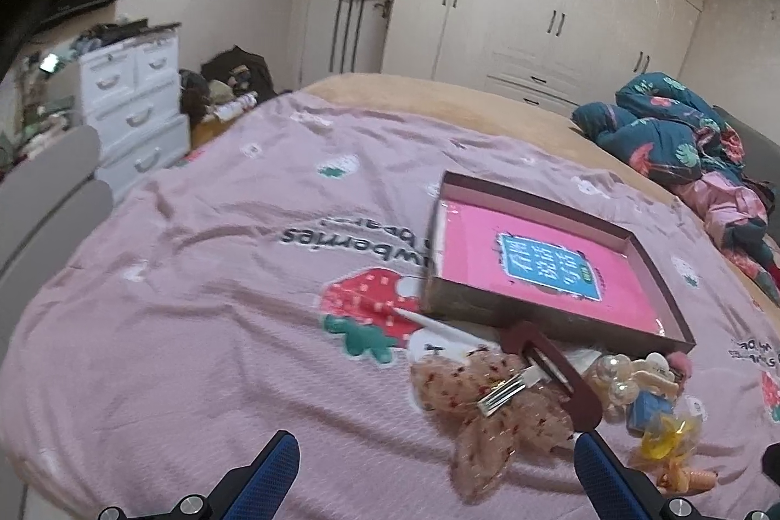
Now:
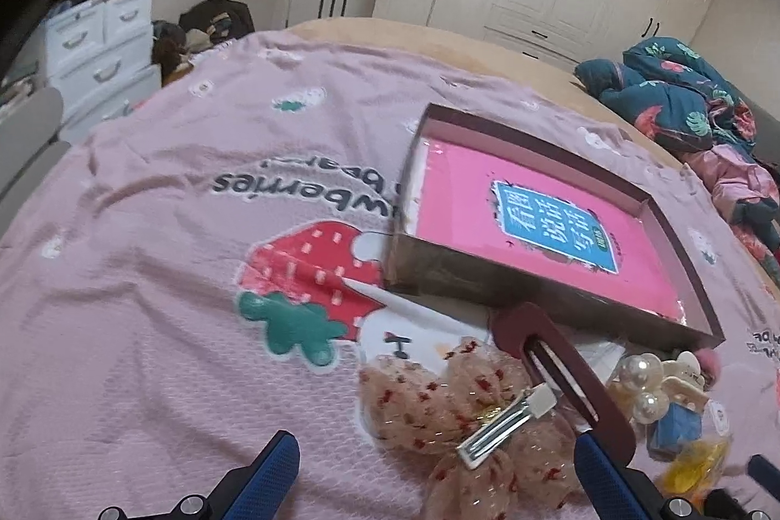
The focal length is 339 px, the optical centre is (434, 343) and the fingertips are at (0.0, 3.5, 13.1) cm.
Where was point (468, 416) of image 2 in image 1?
[484, 386]
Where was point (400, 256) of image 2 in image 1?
[432, 293]
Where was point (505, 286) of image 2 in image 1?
[508, 312]
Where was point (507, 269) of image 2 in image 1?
[510, 299]
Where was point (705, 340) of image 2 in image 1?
[678, 346]
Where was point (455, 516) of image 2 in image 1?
[478, 452]
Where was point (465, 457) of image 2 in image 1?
[483, 408]
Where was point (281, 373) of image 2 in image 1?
[357, 367]
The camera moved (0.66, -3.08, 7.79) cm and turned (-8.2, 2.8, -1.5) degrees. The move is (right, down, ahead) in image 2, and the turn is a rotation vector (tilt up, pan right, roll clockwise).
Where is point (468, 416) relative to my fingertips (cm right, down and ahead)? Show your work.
Same point in image 1: (484, 386)
Lens distortion: small
Corrected for the turn = (484, 386) rotated by (8.2, -2.8, 1.5) degrees = (466, 338)
Shift in y = 338 − 416 = -78 px
Pixels from centre = 338 − 343 = -5 px
Depth = (focal length × move down − pixels from centre × move ahead) ÷ shift = (339 × (-3.08) − (-5) × 7.79) ÷ (-78) = (-1044.12 − (-38.95)) ÷ (-78) = -1005.17 ÷ (-78) = 12.9 cm
Right of the camera = (x − centre x) × depth ÷ focal length = (468 − 434) × 12.9 ÷ 339 = 1.3 cm
Down from the camera = (y − centre y) × depth ÷ focal length = (416 − 343) × 12.9 ÷ 339 = 2.8 cm
From the fingertips = (right, down, depth) − fingertips = (1.3, 2.8, 12.9) − (0.0, 3.5, 13.1) = (1.3, -0.7, -0.2) cm
Between the fingers? yes
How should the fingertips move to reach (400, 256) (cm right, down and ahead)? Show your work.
Same point in image 1: (432, 293)
Lens distortion: too large to triangulate
Estimated depth ≈ 17.8 cm
Right of the camera = (x − centre x) × depth ÷ focal length = (400 − 434) × 17.8 ÷ 339 = -1.8 cm
Down from the camera = (y − centre y) × depth ÷ focal length = (256 − 343) × 17.8 ÷ 339 = -4.6 cm
From the fingertips = (right, down, depth) − fingertips = (-1.8, -4.6, 17.8) − (0.0, 3.5, 13.1) = (-1.8, -8.1, 4.7) cm
Between the fingers? no
